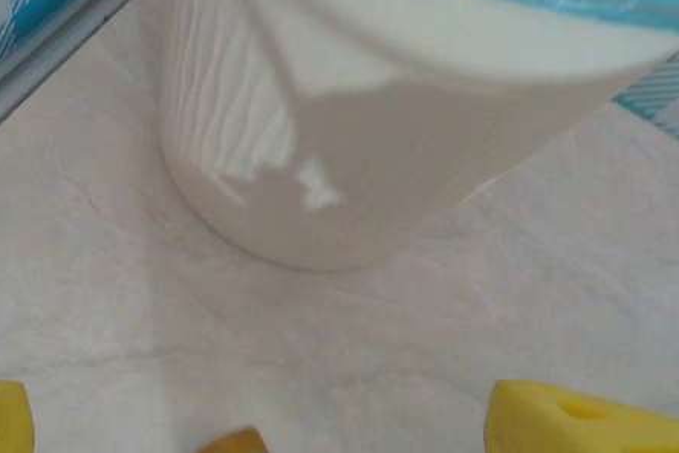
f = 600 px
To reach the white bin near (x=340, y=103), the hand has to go right.
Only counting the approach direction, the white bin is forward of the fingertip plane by 16.5 cm.
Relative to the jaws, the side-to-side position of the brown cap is 0.7 cm left.
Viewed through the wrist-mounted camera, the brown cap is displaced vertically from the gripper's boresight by 18.0 cm down.
